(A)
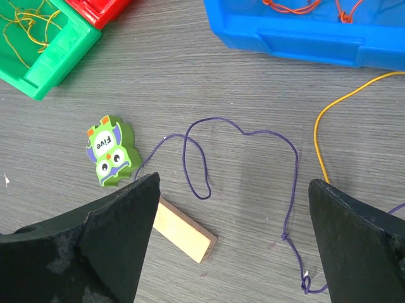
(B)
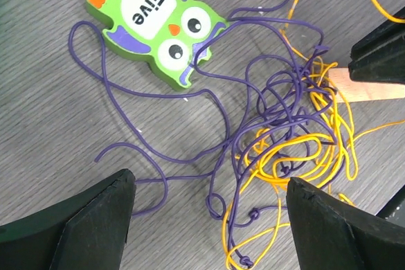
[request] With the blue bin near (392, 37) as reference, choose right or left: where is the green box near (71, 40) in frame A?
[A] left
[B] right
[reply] [A]
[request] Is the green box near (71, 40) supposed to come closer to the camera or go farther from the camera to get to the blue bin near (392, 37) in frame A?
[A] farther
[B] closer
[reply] [B]
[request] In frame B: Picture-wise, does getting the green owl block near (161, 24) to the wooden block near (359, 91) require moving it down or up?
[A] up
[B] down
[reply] [B]
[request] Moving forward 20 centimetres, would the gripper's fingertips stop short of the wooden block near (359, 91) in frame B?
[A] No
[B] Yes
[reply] [A]
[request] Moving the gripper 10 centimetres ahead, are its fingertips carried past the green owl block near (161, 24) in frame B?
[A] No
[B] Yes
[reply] [B]
